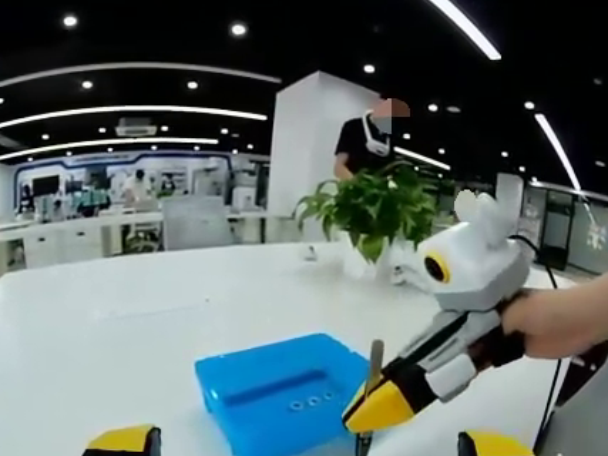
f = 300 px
Q: How far does the spot at column 207, row 402 lie from the point of view of this shot?
Options: 11.2 centimetres | 24.2 centimetres | 52.0 centimetres | 112.0 centimetres
A: 24.2 centimetres
Q: Range to the slim metal tweezers at column 363, row 455?
Options: 68.7 centimetres | 17.2 centimetres | 34.4 centimetres
A: 17.2 centimetres
Q: Which has the larger depth value, the spot at column 565, row 346 or the spot at column 184, row 79?
Options: the spot at column 565, row 346 | the spot at column 184, row 79
A: the spot at column 184, row 79
Q: distance camera the spot at column 83, row 116
Options: 223.8 centimetres | 395.2 centimetres
A: 395.2 centimetres
Q: Which is closer: the spot at column 151, row 171, the spot at column 393, row 224?
Options: the spot at column 393, row 224 | the spot at column 151, row 171
A: the spot at column 393, row 224
Q: What distance is there between the spot at column 83, row 116 and the slim metal tweezers at column 363, row 455?
Options: 312.5 centimetres | 88.8 centimetres | 586.1 centimetres | 166.6 centimetres
A: 586.1 centimetres
Q: the depth at the spot at column 541, row 305?
Options: 167.2 centimetres | 35.0 centimetres | 76.5 centimetres | 16.0 centimetres
A: 16.0 centimetres
Q: For the log: distance between the spot at column 541, row 305 and the spot at column 207, row 402?
Options: 137.7 centimetres | 50.0 centimetres | 30.2 centimetres | 83.0 centimetres
A: 30.2 centimetres
